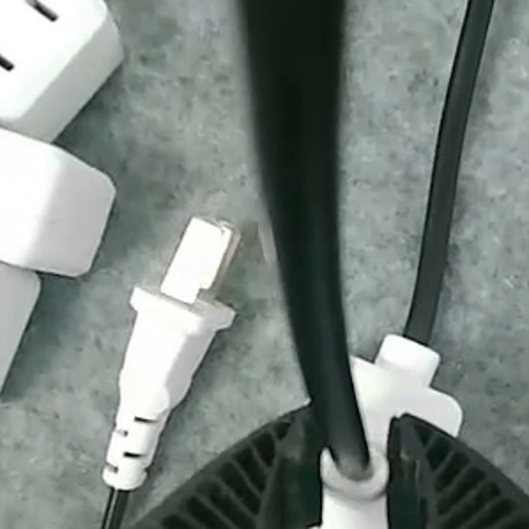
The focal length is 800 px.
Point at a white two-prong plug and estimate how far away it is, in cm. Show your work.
Pixel: (179, 319)
Endpoints: (110, 438), (226, 225)
Span in pixels = √((226 − 110)² + (438 − 225)²) = 243 px
Actual span ≈ 4.6 cm
Distance from the camera = focal length × actual span / span in pixels = 800 × 4.6 / 243 = 15.1 cm
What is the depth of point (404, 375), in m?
0.160
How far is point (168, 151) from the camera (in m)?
0.163
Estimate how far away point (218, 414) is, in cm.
16.2
